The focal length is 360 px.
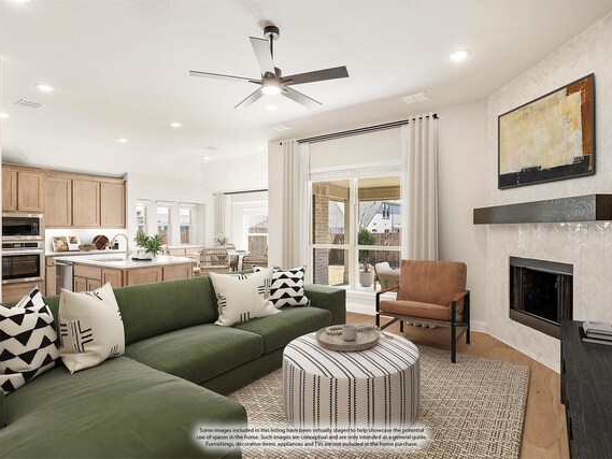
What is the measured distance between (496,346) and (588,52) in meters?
2.73

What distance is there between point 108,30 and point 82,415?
2.64 m

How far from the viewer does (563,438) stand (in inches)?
79.8

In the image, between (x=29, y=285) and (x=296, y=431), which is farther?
(x=29, y=285)

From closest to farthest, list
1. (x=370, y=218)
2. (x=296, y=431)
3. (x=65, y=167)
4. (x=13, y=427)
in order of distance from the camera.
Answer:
(x=13, y=427), (x=296, y=431), (x=370, y=218), (x=65, y=167)

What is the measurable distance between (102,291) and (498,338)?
3803 millimetres

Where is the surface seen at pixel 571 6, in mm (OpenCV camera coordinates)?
(1812, -1518, 2399)

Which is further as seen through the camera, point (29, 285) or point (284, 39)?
point (29, 285)

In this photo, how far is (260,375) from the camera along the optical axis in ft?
9.13

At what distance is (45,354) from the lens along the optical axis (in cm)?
191

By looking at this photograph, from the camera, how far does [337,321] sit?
3.69m

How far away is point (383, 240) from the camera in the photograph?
5.09m

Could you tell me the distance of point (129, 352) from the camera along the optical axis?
2332 millimetres

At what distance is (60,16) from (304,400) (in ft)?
9.99

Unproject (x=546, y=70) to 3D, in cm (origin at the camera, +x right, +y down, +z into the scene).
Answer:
(214, -141, 313)

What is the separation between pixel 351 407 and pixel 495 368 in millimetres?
1764

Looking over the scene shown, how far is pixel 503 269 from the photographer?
149 inches

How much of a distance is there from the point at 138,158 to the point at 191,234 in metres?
2.44

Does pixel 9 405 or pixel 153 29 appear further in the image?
pixel 153 29

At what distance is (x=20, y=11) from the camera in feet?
8.10

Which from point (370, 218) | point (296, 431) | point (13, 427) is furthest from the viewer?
point (370, 218)

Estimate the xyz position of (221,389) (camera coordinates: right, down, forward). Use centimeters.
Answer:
(-58, 109, 244)

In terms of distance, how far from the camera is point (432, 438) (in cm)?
202
